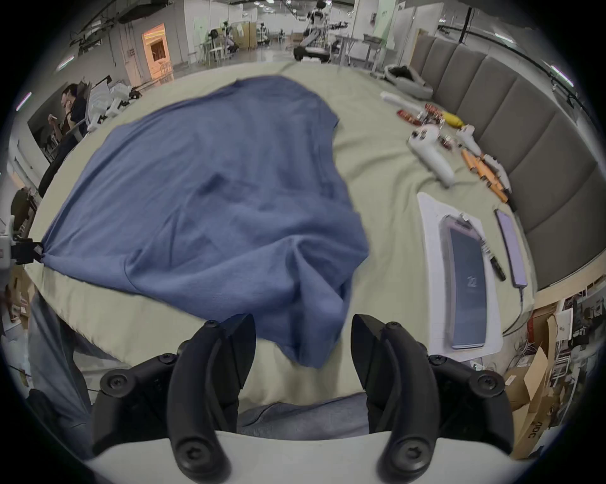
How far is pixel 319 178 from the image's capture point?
0.668 feet

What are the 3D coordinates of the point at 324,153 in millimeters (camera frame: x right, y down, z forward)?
(29, -121, 225)

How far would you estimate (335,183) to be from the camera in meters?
0.20

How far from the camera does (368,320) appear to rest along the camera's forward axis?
0.319 ft

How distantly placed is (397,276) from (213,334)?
159mm

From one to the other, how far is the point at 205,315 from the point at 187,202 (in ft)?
0.42

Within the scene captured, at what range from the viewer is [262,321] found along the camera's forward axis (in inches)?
5.28

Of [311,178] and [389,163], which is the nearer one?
[311,178]

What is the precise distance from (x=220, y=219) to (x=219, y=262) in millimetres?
46

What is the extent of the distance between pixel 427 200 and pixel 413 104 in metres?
0.42

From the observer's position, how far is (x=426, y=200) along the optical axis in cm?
20.4

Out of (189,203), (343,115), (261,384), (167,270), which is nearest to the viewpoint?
(261,384)

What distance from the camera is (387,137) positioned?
268 millimetres

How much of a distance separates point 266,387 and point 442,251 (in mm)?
229

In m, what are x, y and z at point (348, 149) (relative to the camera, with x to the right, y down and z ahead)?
(0.067, -0.136, 0.235)

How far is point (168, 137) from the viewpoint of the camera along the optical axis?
23.7cm

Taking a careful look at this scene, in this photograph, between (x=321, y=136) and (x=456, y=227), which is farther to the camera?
(x=321, y=136)

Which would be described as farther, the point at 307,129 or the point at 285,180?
the point at 307,129

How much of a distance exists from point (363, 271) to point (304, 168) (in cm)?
13.9

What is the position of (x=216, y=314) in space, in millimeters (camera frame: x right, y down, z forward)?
(-73, 61, 134)

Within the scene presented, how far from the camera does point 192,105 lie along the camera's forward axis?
29.7 cm

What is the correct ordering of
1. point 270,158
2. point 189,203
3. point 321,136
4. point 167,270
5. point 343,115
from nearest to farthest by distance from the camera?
point 167,270, point 189,203, point 270,158, point 321,136, point 343,115

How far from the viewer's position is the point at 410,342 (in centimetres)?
6.4
